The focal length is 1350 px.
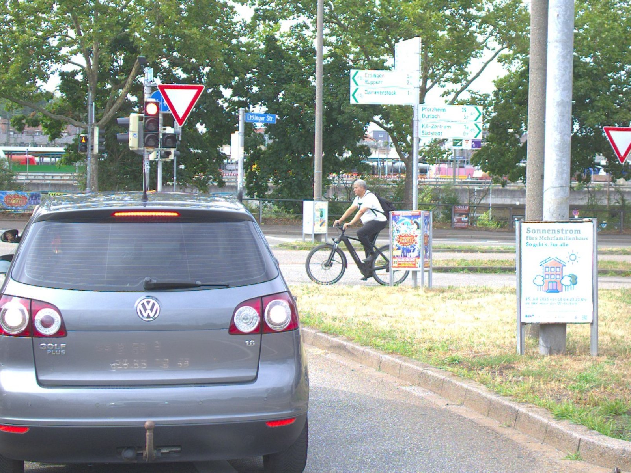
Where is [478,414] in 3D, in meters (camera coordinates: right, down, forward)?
(1.17, 1.27, 9.72)

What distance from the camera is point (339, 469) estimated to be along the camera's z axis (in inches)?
301

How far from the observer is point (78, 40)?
153ft

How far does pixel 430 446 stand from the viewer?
839 centimetres

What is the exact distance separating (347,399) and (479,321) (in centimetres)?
506

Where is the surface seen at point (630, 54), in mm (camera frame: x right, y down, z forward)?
(11717, -6703, 50310)

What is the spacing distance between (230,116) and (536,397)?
39.0 m

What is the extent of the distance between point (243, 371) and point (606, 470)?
2.33 metres

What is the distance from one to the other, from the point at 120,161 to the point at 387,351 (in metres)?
35.8

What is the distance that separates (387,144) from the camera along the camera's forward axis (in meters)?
50.8

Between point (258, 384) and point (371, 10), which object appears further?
point (371, 10)

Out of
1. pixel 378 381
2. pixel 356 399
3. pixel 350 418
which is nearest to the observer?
pixel 350 418

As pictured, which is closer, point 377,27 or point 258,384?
point 258,384

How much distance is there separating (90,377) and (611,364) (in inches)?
224

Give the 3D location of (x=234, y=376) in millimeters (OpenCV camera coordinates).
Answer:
(-401, 690, 6698)

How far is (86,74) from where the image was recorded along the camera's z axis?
46776mm

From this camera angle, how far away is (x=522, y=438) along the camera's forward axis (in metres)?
8.75

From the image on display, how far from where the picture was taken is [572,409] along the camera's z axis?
8883 millimetres

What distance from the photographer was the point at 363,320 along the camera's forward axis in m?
14.8

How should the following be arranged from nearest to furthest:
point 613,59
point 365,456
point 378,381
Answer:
1. point 365,456
2. point 378,381
3. point 613,59

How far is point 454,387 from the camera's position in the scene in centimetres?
1021

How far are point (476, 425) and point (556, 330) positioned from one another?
2.71m

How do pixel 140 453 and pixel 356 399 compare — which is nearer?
pixel 140 453
